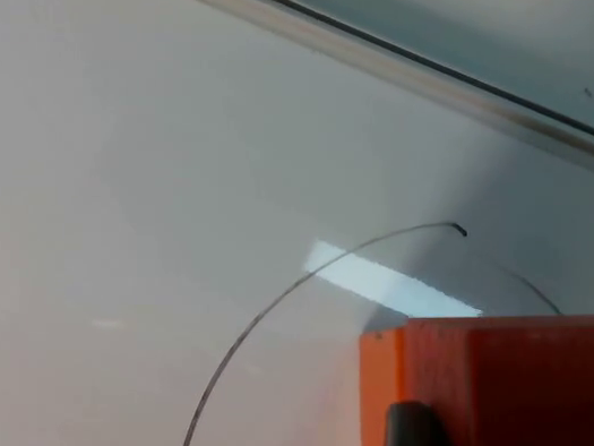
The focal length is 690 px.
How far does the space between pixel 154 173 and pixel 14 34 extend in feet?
0.192

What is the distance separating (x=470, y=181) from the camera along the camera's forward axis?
0.211m

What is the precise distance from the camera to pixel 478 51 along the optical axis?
22.4 cm

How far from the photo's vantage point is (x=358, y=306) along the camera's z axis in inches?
7.98

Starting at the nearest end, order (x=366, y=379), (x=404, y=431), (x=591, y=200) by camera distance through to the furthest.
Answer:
(x=404, y=431)
(x=366, y=379)
(x=591, y=200)

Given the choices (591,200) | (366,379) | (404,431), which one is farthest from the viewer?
(591,200)

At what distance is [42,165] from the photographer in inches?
8.12

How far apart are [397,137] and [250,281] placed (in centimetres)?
6.3

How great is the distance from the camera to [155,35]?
214 mm

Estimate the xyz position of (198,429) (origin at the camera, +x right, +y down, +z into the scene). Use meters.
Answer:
(-0.028, 0.058, 0.195)

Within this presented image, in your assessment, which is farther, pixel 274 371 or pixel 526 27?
pixel 526 27

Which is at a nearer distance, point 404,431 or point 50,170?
point 404,431

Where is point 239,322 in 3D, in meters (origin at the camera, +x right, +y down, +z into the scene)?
(-0.017, 0.029, 0.200)

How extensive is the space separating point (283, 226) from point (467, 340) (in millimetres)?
109

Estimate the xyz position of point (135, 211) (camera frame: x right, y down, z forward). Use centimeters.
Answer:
(-4.7, -0.3, 20.5)

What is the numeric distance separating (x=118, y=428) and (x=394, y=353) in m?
0.088

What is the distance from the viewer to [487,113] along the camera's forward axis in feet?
0.708

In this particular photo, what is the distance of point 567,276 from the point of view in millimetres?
207

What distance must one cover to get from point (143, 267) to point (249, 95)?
6.0 cm

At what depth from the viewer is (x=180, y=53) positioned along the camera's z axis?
0.700 feet

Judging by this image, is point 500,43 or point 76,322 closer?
point 76,322

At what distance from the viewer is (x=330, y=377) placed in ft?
0.652

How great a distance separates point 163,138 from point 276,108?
0.035 meters
